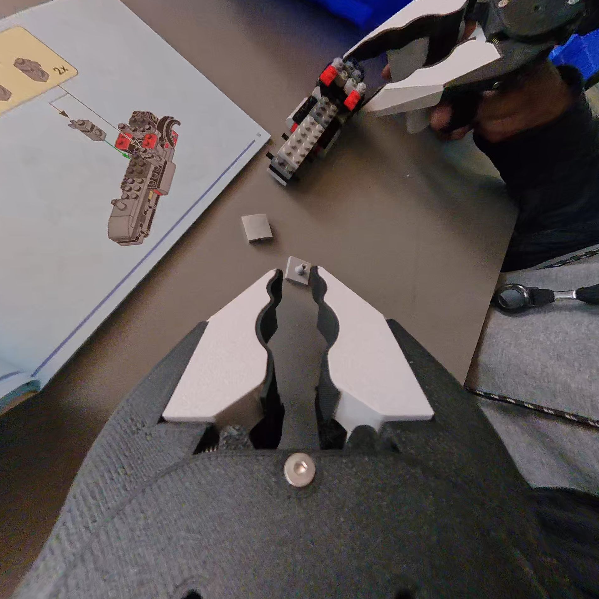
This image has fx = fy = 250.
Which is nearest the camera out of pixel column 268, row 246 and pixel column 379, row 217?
Pixel column 268, row 246
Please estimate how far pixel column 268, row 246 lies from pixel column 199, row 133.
83 millimeters
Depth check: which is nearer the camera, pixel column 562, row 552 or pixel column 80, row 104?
Pixel column 80, row 104
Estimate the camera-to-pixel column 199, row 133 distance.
160 millimeters
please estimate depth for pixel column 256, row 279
159 millimeters
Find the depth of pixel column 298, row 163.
173 millimeters
